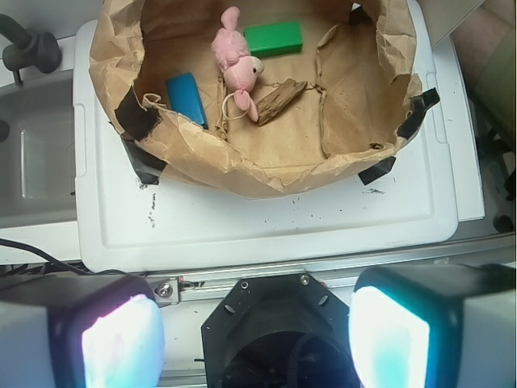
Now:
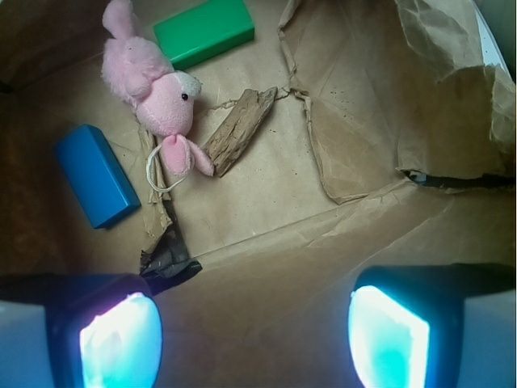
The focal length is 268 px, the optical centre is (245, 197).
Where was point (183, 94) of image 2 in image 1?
[254, 69]
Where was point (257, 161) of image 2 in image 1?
[284, 122]
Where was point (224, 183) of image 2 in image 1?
[261, 130]
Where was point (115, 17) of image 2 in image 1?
[229, 17]
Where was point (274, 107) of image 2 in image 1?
[302, 93]
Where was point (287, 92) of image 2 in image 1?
[313, 86]
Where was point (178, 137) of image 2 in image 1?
[244, 91]
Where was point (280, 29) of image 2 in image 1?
[317, 48]
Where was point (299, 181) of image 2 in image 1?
[307, 140]
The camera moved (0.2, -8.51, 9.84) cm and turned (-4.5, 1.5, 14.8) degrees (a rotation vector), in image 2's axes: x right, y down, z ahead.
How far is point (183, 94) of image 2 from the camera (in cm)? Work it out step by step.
Same point in image 1: (254, 69)
Lens distortion: small
With the camera's turn undone = (254, 69) rotated by (4.5, -1.5, -14.8) degrees = (210, 45)
Disparity in y = 45 - 94 = -49 px
Pixels from centre = 45 - 197 = -152 px
Depth = (focal length × move down - pixels from centre × move ahead) / disparity = (268 × (-8.51) - (-152) × 9.84) / (-49) = (-2280.68 - (-1495.68)) / (-49) = -785 / (-49) = 16.0 cm
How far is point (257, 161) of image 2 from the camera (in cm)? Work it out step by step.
Same point in image 1: (284, 122)
Lens distortion: small
With the camera's turn undone = (284, 122) rotated by (4.5, -1.5, -14.8) degrees = (254, 92)
Disparity in y = 92 - 161 = -69 px
Pixels from centre = 92 - 197 = -105 px
Depth = (focal length × move down - pixels from centre × move ahead) / disparity = (268 × (-8.51) - (-105) × 9.84) / (-69) = (-2280.68 - (-1033.2)) / (-69) = -1247.48 / (-69) = 18.1 cm
